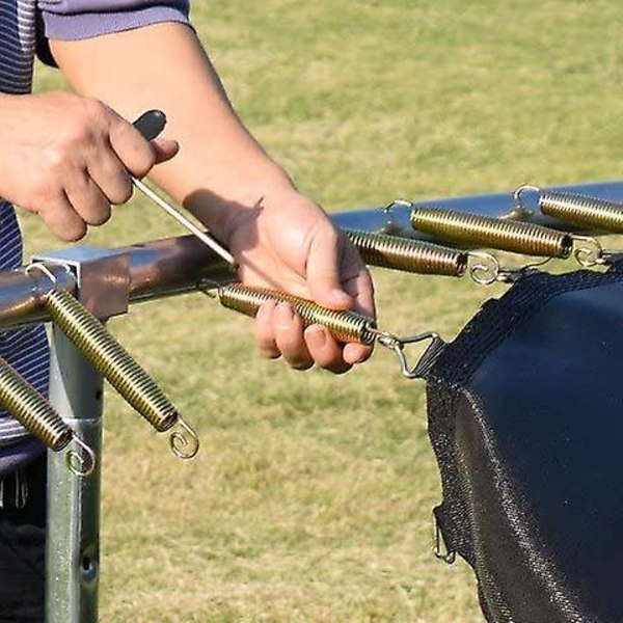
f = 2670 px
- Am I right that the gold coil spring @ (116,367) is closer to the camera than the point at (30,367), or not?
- yes
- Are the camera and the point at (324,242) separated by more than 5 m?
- no
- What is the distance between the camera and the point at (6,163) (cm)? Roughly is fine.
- approximately 185 cm
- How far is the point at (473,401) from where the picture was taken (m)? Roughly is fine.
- approximately 1.78 m
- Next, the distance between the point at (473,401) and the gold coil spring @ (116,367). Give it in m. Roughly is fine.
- approximately 0.25 m
